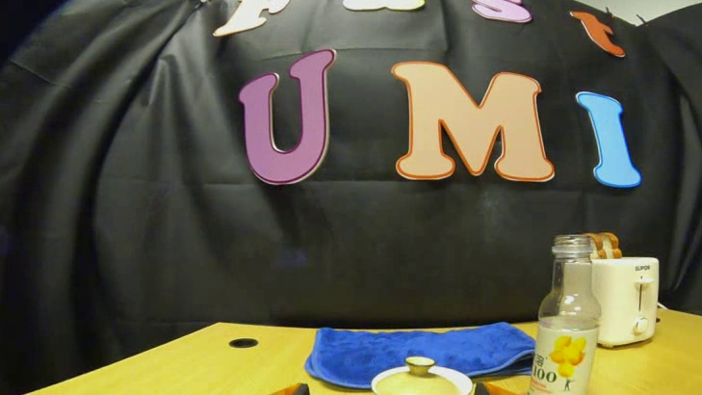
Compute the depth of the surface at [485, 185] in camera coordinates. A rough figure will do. approx. 23 inches
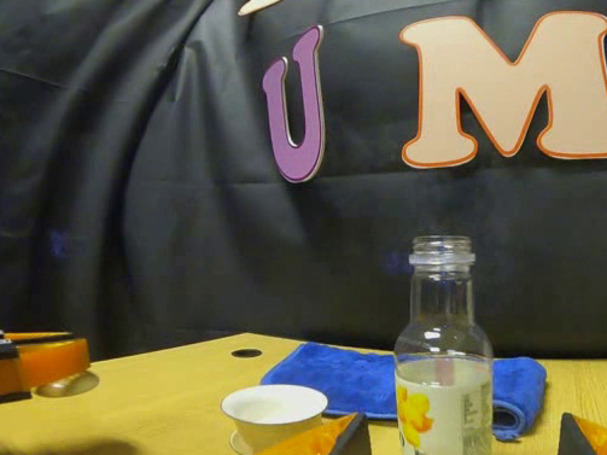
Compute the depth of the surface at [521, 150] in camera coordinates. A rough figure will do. approx. 20 inches
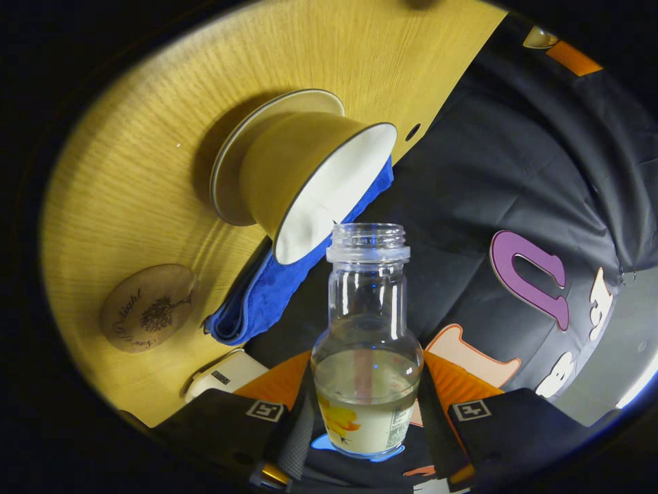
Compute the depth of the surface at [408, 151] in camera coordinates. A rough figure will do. approx. 20 inches
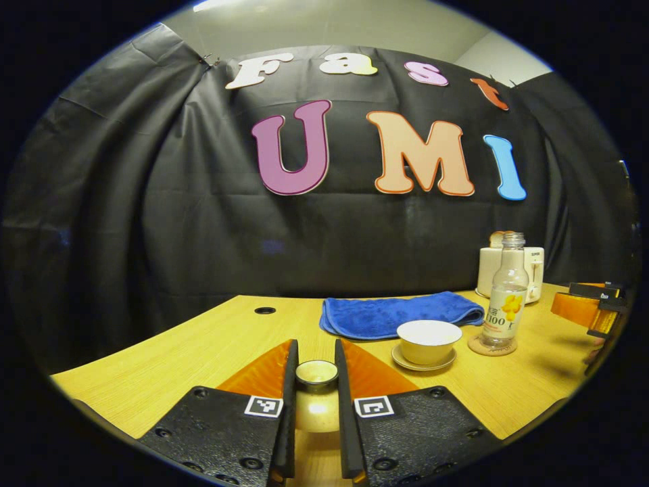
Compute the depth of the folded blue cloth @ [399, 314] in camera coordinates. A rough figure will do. approx. 15 inches
